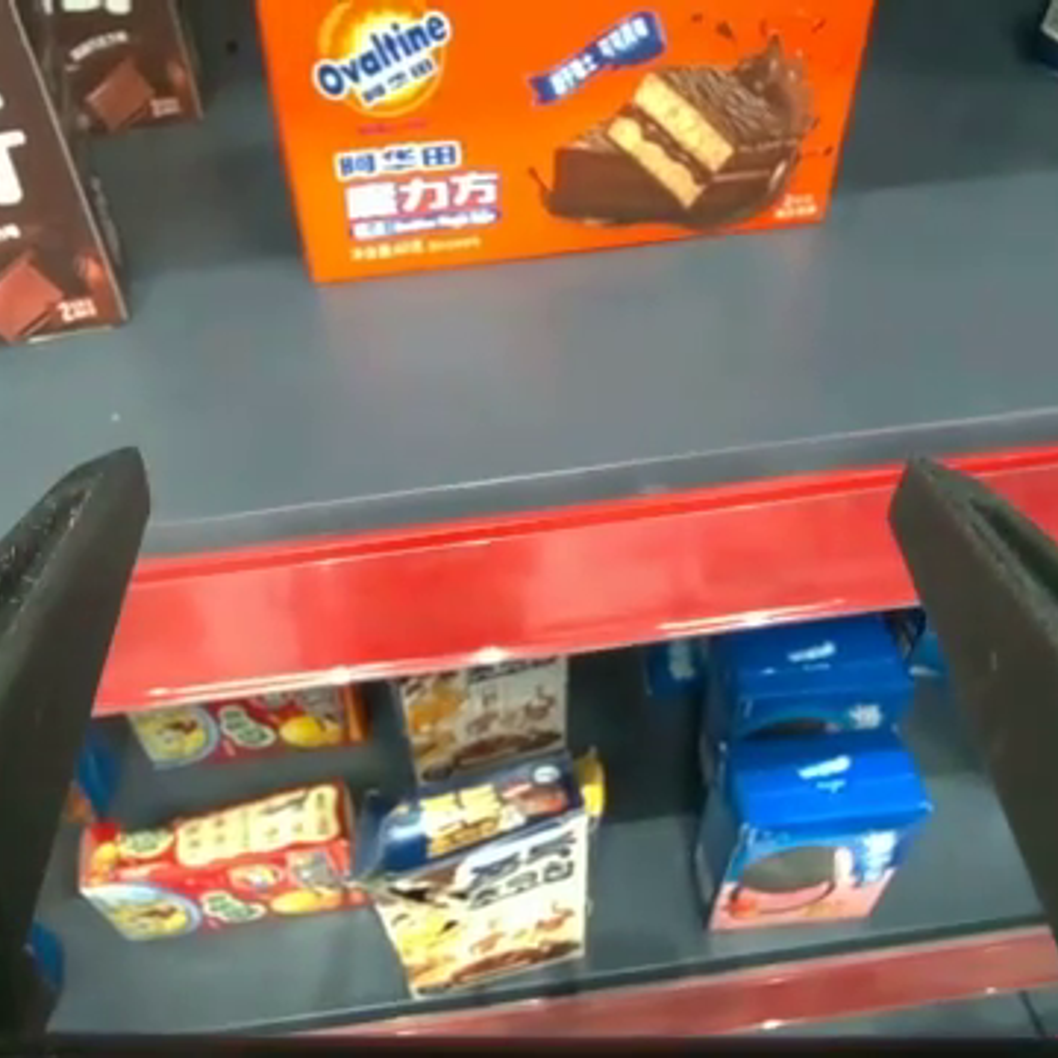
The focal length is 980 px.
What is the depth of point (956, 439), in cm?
26.7
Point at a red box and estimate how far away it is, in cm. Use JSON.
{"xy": [245, 865], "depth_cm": 54.0}
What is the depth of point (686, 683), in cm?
66.4
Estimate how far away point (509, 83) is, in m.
0.285
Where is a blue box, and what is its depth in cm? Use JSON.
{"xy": [818, 806], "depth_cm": 51.0}
